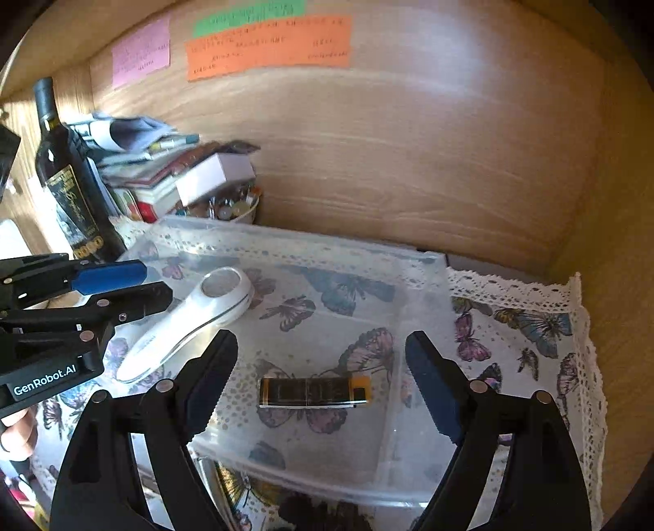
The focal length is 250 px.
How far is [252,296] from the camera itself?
21.3 cm

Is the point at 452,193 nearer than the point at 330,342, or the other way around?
the point at 330,342

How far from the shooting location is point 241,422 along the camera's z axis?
5.83 inches

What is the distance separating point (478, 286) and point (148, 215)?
15.19 inches

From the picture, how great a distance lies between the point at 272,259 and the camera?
0.268 metres

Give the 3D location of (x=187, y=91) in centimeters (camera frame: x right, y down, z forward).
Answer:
(-17.7, -23.5, 23.2)

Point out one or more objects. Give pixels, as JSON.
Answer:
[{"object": "clear bin", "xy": [421, 261]}]

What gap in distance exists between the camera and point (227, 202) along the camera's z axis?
0.269 meters

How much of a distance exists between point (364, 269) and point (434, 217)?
117 millimetres

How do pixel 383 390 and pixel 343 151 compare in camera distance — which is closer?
pixel 383 390

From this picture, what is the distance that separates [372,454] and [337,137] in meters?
0.294

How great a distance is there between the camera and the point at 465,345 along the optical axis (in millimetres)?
192

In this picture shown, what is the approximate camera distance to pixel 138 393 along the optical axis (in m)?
0.148

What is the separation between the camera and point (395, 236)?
31.5 cm

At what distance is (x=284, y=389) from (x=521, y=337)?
0.768 feet

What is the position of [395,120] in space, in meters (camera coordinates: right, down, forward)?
(0.076, -0.156, 0.220)

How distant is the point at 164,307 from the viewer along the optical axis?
12.8cm

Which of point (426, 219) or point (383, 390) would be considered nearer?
point (383, 390)
